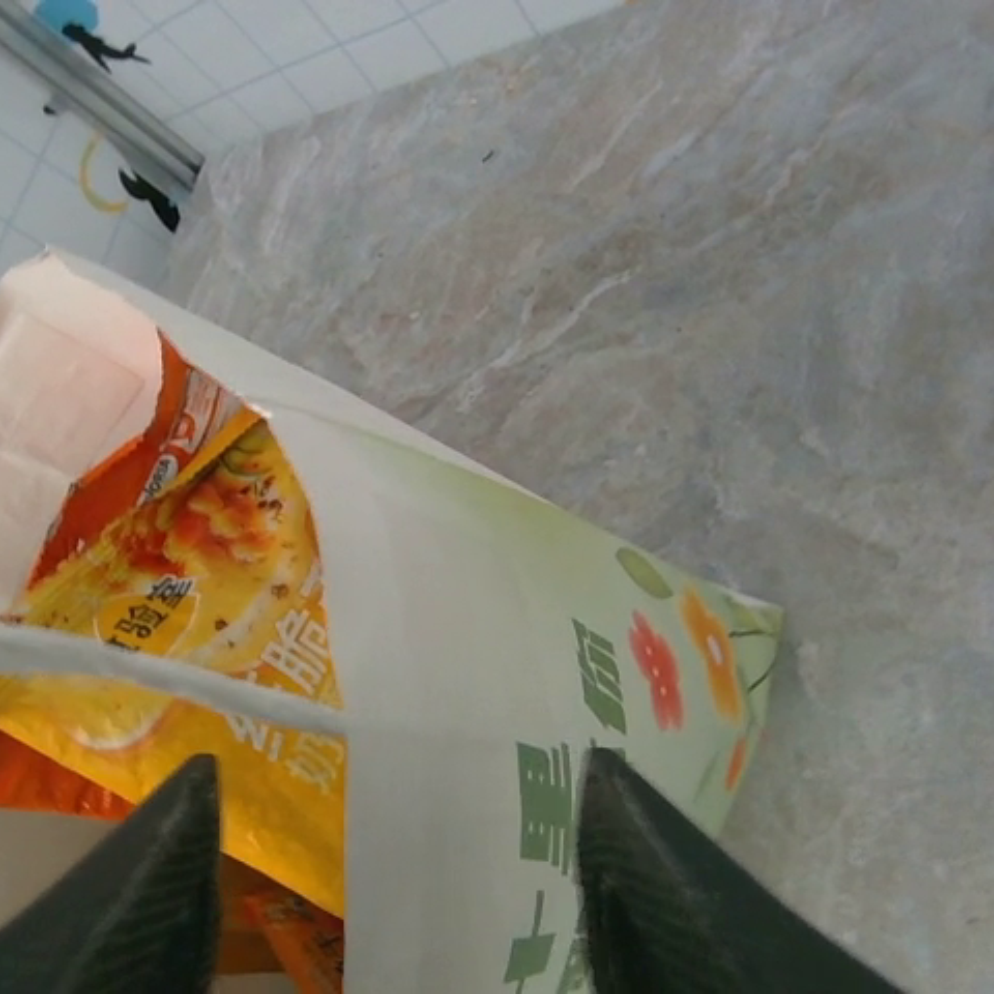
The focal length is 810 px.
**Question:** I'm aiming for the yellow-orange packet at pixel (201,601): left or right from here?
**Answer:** left

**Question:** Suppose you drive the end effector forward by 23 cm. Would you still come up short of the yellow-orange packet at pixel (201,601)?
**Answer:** no

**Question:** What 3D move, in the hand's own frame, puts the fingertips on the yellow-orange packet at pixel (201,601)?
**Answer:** left 5.0 cm, down 4.1 cm, forward 10.3 cm

